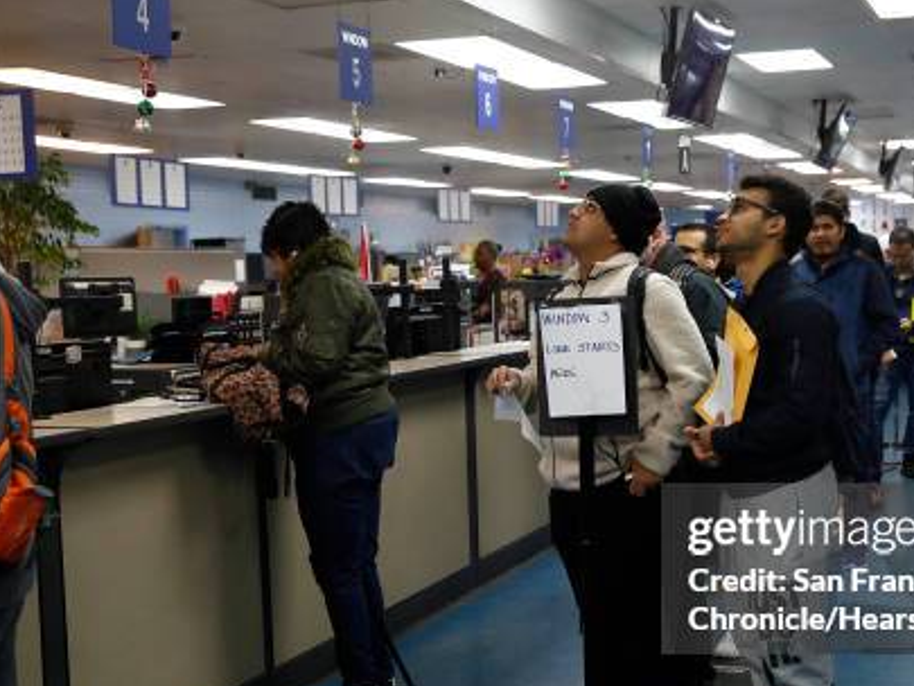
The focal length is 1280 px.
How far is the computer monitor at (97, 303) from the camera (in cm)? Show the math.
Edge pixels: (58, 306), (137, 306)
Physical size ≈ 37.2 cm
Size in pixels = 137 - 58 = 79 px
Depth = focal length * physical size / size in pixels = 1280 * 37.2 / 79 = 602.7 cm
